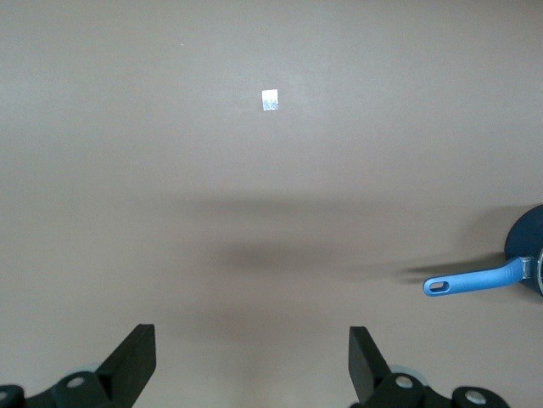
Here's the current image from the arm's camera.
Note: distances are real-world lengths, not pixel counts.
The spot at pixel 184,135 lies at a distance from the spot at pixel 417,215 of about 412mm.
The straight-line distance between the spot at pixel 452,51 and the spot at pixel 380,193 is 241mm.
Relative to the camera, the spot at pixel 184,135 sits at a depth of 537mm.
Looking through the camera, the spot at pixel 452,51 is about 500mm away.
From the viewpoint of this photo, the spot at pixel 237,130 is 534mm away.
The z-distance from the camera to the spot at pixel 40,131 is 543mm.
The spot at pixel 417,215 is at a depth of 554mm.
